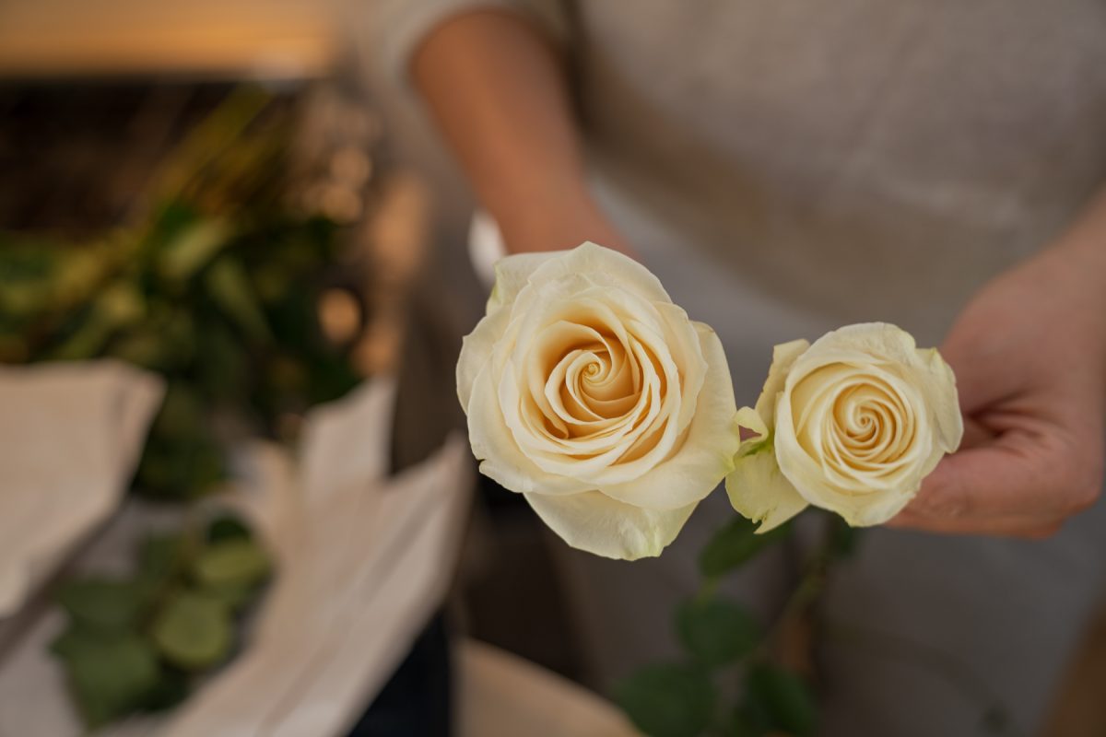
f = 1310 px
How far away does the spot at (1037, 431) sit from the point where this was shot? (Unit: centimetres) Digits only. -> 43.2
Give the 3D distance separating the white rose at (596, 400) and the spot at (509, 420). (Unit: centimetres) Digits only. -> 2.5
the camera and the white rose at (596, 400) more than 60 cm apart? -> No.
Please estimate how far the spot at (1037, 431) lies from the spot at (817, 450). (Unit: centimetres) Digits only. -> 13.3
How far does the spot at (805, 429) lie from the point of view of this shot? (Unit: centimetres) Digits only. -> 33.9
How far into the scene is the spot at (509, 420), counting from the camera? (Unit: centimetres) Digits only. -> 32.9
Guess how far the spot at (817, 450) is from the lens. (Unit: centimetres) Digits only. -> 33.6
